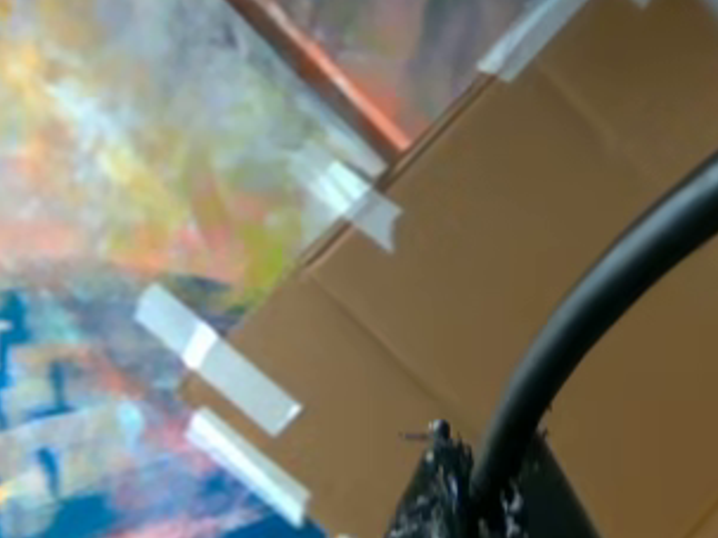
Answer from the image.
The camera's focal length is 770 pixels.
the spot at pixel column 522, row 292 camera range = 94.2 cm
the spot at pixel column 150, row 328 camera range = 96.2 cm
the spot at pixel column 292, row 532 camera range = 97.3 cm
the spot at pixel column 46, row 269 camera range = 95.8 cm
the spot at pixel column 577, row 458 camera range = 95.5 cm
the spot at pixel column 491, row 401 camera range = 95.3 cm
